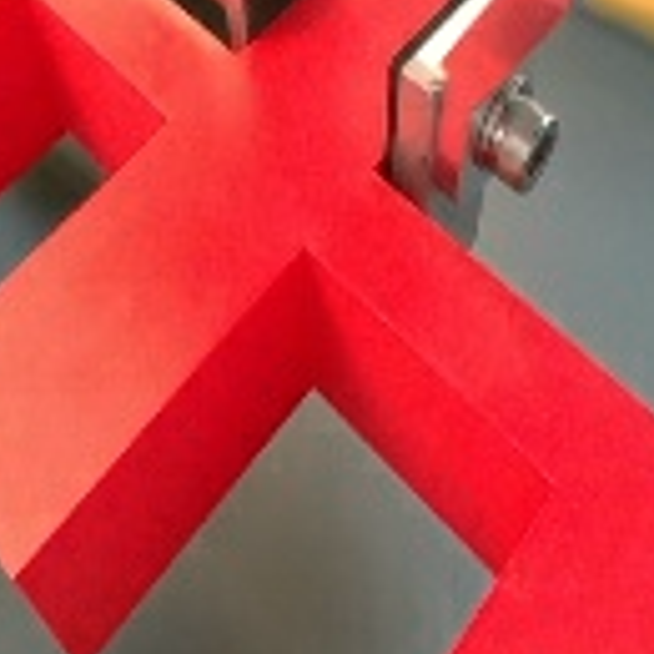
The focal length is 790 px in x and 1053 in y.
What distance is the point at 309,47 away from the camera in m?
0.148

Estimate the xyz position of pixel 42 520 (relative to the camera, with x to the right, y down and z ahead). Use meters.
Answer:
(-0.040, 0.020, 0.108)

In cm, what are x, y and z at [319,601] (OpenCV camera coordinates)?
(-0.2, 5.5, 21.0)

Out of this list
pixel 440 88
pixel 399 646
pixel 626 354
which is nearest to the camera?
pixel 440 88

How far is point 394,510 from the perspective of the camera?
0.223 m

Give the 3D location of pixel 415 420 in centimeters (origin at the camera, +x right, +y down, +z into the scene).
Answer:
(1.4, 1.1, 12.7)

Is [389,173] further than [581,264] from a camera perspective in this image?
No

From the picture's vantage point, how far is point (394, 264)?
0.126 meters

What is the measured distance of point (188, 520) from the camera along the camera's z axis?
131 mm

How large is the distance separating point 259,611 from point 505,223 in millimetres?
135

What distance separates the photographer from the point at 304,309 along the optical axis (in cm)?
13.4

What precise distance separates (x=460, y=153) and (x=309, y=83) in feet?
0.109

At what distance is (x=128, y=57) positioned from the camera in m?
0.148

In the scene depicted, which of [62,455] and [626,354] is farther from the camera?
[626,354]

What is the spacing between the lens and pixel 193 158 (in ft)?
0.449

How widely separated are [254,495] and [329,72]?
0.358ft

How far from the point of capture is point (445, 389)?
11.8cm

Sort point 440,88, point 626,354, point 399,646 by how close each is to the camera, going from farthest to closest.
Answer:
point 626,354 > point 399,646 > point 440,88

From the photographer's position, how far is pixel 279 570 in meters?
0.214

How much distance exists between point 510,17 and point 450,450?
5.0 centimetres

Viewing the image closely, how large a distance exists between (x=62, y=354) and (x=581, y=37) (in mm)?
270

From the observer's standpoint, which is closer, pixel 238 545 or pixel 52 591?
pixel 52 591
